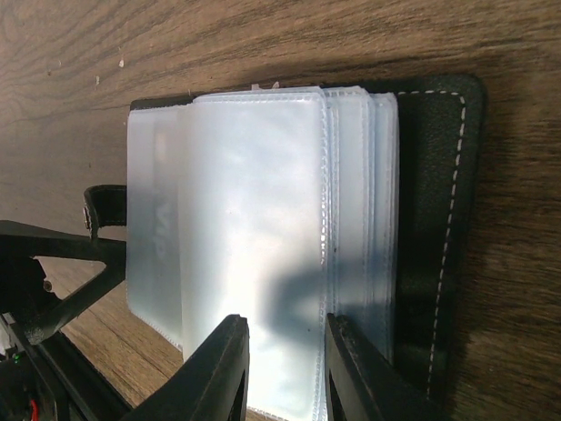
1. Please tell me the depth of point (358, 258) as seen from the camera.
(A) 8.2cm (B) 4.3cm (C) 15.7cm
(A)
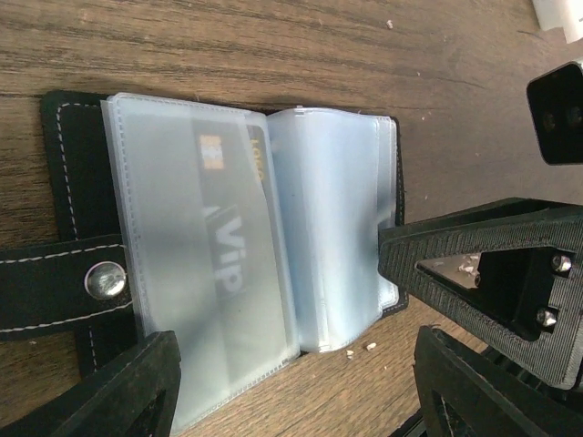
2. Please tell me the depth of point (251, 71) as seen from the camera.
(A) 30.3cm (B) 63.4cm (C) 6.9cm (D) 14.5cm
(D)
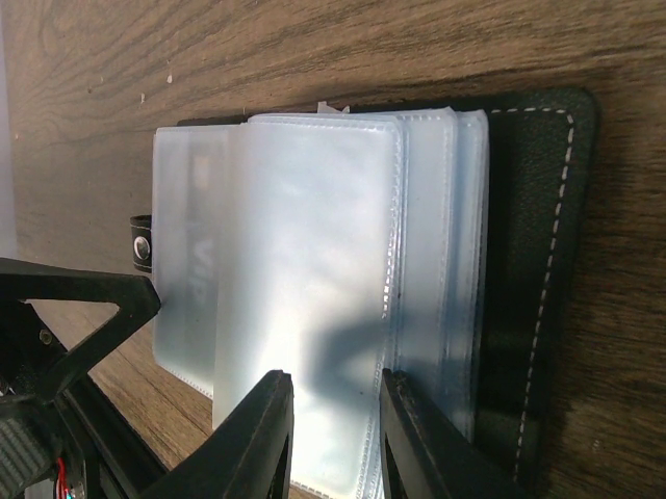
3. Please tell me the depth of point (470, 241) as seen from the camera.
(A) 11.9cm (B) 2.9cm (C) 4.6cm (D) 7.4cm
(D)
